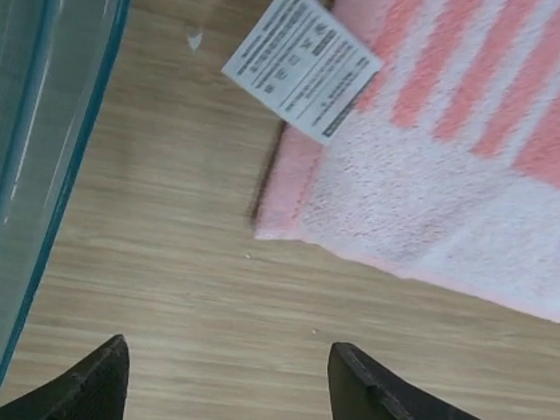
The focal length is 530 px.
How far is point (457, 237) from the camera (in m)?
0.215
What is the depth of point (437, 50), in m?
0.168
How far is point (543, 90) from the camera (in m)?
0.179
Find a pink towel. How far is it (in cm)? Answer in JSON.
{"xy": [497, 169], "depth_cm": 19.7}
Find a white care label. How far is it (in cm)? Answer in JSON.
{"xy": [301, 64], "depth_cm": 16.7}
